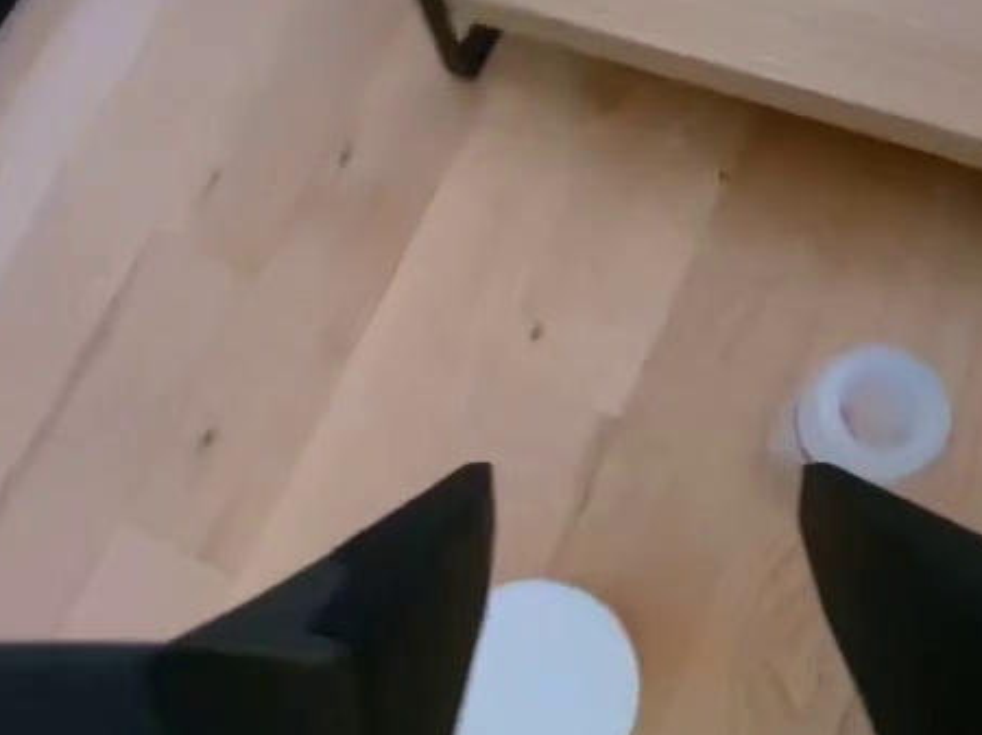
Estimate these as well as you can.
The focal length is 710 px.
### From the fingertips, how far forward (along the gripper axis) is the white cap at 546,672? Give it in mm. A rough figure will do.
26 millimetres.

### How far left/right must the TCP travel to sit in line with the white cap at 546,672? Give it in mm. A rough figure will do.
Left 17 millimetres.

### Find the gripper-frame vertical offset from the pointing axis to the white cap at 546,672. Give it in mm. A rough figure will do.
Down 58 millimetres.

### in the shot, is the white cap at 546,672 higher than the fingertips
No.

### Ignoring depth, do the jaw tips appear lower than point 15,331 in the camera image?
Yes.

